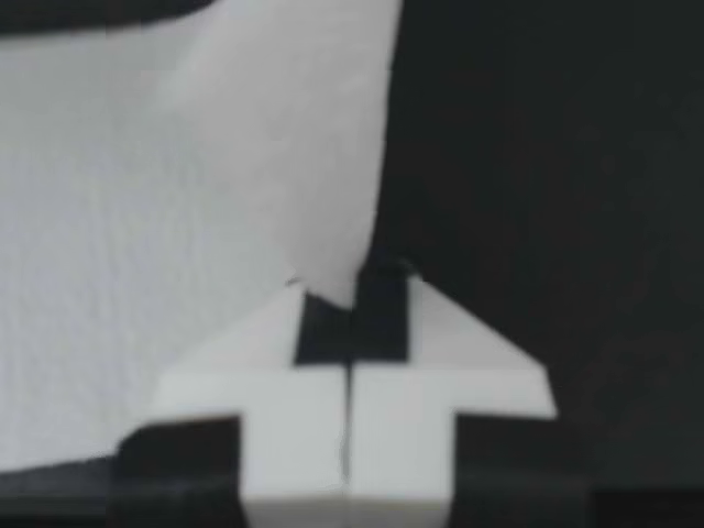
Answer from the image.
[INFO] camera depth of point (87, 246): 224mm
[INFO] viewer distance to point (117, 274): 222mm
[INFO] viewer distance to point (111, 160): 230mm
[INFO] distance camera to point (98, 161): 230mm
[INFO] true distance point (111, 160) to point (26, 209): 31mm
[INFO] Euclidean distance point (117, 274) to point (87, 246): 13mm
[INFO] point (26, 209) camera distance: 226mm
